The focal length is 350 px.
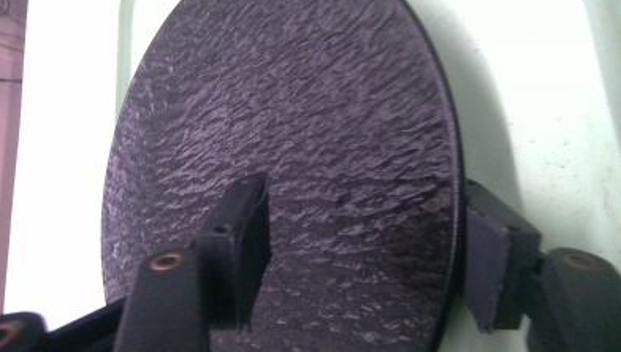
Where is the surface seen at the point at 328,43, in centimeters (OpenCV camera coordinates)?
(0.6, -4.7, 12.2)

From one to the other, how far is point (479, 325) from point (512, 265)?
17mm

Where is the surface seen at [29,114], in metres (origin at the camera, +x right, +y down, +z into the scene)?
(-0.366, -0.079, 0.452)

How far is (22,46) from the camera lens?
1.362 metres

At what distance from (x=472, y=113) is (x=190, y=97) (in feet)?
0.461

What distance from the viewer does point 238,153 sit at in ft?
0.518

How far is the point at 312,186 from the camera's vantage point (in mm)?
118

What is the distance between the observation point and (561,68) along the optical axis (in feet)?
0.301

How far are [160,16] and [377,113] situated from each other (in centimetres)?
20.4

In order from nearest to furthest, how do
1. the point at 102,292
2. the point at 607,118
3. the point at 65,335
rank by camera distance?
the point at 65,335, the point at 607,118, the point at 102,292

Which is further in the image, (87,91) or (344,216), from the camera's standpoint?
(87,91)

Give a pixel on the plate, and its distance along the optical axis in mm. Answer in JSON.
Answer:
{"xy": [298, 108], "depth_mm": 130}

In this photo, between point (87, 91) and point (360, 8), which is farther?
point (87, 91)

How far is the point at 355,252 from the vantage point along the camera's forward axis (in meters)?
0.101

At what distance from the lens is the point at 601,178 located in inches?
3.33

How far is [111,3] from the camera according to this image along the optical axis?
1.018ft

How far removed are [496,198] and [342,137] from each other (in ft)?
0.158

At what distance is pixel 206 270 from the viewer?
72 mm
